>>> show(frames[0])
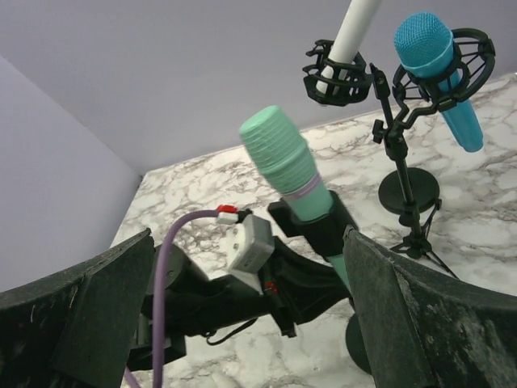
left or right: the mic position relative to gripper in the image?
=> Right
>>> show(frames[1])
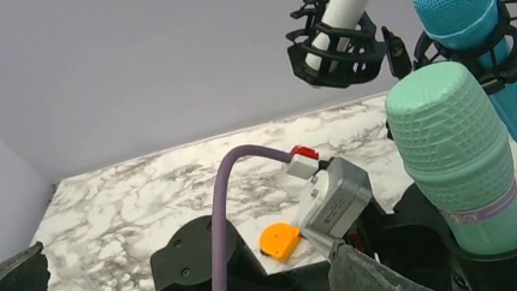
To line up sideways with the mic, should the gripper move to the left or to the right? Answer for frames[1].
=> Right
